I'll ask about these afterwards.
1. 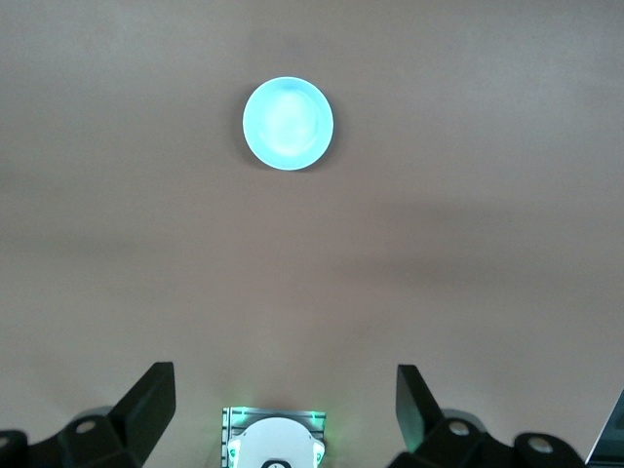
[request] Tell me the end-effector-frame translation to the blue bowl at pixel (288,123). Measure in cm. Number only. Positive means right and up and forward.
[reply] [-2.3, 17.3, 39.5]
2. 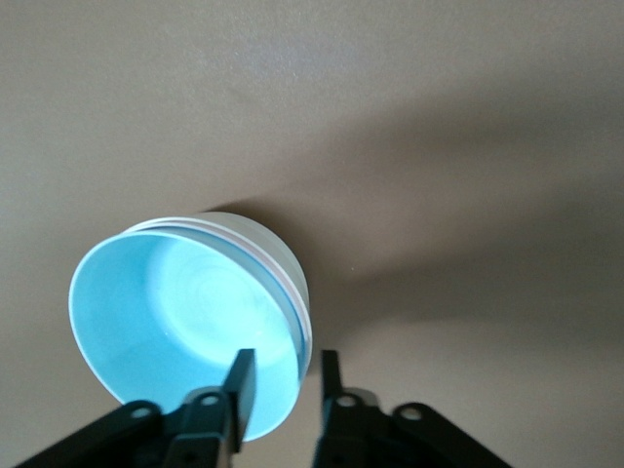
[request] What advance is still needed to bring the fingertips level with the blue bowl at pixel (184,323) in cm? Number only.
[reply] 6.5
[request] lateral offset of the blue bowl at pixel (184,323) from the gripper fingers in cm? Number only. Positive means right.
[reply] -6.7
